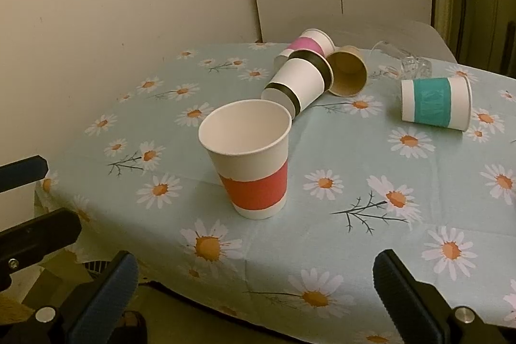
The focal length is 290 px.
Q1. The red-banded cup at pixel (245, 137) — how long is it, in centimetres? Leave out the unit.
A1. 10.0

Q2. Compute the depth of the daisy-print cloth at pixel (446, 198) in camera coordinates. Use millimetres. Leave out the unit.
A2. 248

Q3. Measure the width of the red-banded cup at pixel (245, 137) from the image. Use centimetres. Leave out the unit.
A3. 6.0

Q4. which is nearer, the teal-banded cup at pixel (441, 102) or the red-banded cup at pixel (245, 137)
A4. red-banded cup

